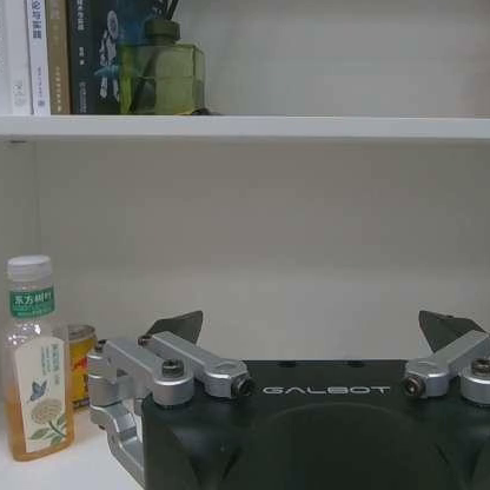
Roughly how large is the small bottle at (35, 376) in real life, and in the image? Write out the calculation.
Physical size ≈ 20.7 cm
Endpoints: (28, 256), (41, 456)
Size in the image = sqrt((41 - 28)^2 + (456 - 256)^2) = 200 px
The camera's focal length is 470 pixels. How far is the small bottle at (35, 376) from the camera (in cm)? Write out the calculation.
Distance from the camera = focal length * physical size / size in the image = 470 * 20.7 / 200 = 48.6 cm
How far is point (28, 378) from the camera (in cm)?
45.8
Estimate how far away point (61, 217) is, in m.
0.671
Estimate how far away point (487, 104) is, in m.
0.662
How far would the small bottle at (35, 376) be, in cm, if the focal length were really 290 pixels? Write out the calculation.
Distance from the camera = focal length * physical size / size in the image = 290 * 20.7 / 200 = 30.0 cm
